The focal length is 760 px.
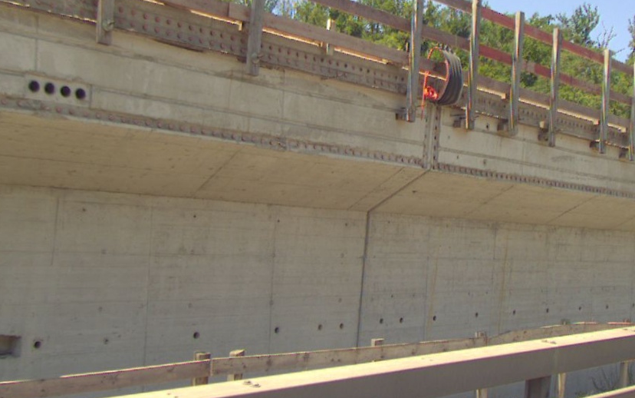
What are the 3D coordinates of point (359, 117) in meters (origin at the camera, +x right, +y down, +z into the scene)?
(0.48, -0.92, 8.99)

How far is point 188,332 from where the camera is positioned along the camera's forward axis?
8.63 meters

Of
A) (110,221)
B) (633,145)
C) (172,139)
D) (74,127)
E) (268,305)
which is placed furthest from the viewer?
(633,145)

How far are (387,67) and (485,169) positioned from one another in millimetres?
2313

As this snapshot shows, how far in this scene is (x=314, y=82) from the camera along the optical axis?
8.53 meters

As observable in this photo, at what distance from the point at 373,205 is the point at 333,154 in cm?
196

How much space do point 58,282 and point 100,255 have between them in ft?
1.68

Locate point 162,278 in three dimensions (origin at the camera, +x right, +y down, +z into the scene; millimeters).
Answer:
(-1725, 852, 8440)

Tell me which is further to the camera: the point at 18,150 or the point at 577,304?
the point at 577,304

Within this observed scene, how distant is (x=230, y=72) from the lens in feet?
25.4

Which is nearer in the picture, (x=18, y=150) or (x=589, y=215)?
(x=18, y=150)

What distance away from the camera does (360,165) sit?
30.3ft

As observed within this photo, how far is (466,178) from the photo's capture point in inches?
420

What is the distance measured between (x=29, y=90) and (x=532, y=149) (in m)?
7.62

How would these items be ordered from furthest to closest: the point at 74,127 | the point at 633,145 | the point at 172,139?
1. the point at 633,145
2. the point at 172,139
3. the point at 74,127

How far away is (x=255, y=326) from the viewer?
9.27 meters

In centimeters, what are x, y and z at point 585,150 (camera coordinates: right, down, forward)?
(441, -76, 1263)

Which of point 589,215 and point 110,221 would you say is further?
point 589,215

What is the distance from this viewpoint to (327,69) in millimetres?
8642

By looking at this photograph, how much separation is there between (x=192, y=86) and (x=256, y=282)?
2.78 metres

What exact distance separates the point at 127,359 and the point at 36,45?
337 centimetres

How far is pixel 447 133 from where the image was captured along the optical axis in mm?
10115

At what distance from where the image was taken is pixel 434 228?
11.6m
